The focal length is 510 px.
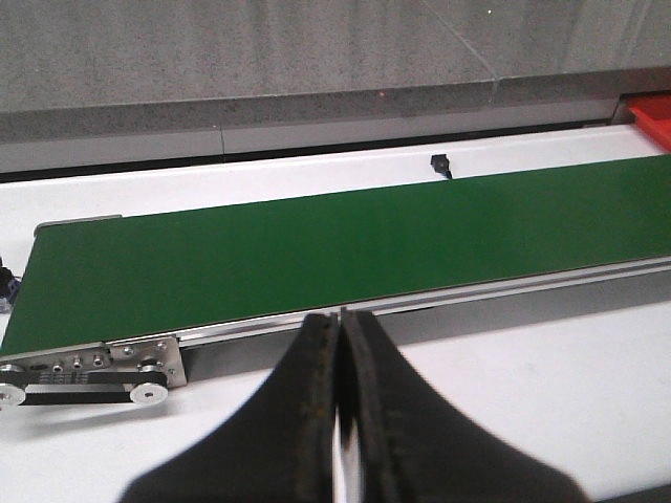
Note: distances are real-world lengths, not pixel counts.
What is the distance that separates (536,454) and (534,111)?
50.8cm

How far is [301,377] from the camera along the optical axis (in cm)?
8.7

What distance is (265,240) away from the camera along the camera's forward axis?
480mm

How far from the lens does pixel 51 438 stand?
405 millimetres

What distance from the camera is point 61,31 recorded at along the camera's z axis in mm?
770

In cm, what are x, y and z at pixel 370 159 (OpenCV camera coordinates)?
(4.7, -9.5, 71.0)

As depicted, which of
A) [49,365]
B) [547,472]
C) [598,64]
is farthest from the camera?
[598,64]

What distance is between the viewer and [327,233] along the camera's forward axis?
48.9 centimetres

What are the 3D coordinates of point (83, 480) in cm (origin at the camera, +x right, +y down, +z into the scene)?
(-18.7, 18.6, 38.2)

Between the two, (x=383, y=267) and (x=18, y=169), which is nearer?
(x=383, y=267)

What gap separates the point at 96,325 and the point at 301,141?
385 millimetres

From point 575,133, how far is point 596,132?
3.2cm

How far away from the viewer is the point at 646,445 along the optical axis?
41.2 centimetres

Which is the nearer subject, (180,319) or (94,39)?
(180,319)

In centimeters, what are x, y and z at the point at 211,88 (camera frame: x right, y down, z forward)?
(-15.7, -17.6, 64.9)

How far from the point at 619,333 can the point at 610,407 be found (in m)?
0.086

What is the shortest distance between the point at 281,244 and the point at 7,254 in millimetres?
312

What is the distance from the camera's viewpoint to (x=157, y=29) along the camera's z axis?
0.788 m

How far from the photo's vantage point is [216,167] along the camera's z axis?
0.688 m

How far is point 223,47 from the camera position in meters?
0.747

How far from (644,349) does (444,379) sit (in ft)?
0.635

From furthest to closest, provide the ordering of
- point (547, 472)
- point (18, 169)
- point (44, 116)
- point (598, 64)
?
point (598, 64), point (18, 169), point (44, 116), point (547, 472)

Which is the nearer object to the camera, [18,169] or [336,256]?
[336,256]
